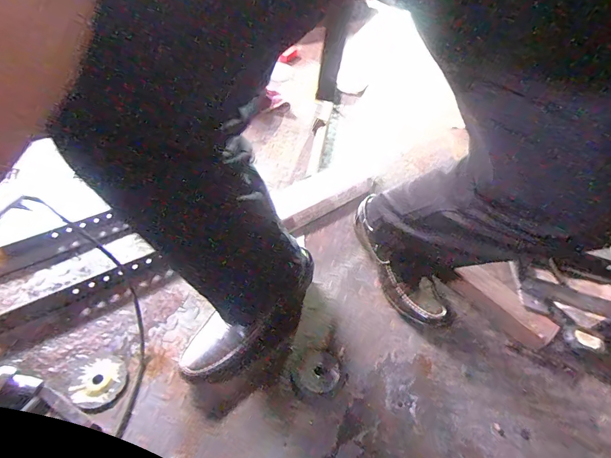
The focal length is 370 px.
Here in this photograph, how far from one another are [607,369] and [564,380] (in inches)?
4.61

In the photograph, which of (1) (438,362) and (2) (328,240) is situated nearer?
(1) (438,362)

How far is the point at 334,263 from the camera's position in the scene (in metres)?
0.788

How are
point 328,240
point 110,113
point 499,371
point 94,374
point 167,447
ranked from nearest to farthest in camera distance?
point 110,113 < point 167,447 < point 94,374 < point 499,371 < point 328,240

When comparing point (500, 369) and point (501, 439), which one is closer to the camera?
point (501, 439)

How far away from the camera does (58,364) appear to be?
0.599 meters

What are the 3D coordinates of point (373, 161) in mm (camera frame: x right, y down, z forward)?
(233, -232, 1283)

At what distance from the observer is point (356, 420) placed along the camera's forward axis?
1.859 ft

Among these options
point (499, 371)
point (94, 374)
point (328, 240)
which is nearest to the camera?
point (94, 374)

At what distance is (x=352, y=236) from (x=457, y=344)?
30.3 centimetres

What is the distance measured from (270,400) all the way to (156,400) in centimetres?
17.6

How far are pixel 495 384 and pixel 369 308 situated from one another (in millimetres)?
245

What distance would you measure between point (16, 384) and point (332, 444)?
1.556ft

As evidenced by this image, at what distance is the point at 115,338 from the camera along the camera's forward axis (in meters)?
0.639

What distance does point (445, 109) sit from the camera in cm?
128.2

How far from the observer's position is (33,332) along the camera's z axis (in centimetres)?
62.2

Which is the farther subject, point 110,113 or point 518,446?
point 518,446

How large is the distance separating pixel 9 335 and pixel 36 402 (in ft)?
0.453

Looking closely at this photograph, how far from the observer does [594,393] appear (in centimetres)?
63.4

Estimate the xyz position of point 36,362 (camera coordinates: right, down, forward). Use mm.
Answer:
(-431, 214, 595)

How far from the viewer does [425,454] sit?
1.802 ft

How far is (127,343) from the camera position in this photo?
2.069 feet

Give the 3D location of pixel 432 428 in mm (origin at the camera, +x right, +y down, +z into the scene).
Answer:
(196, 308, 573)
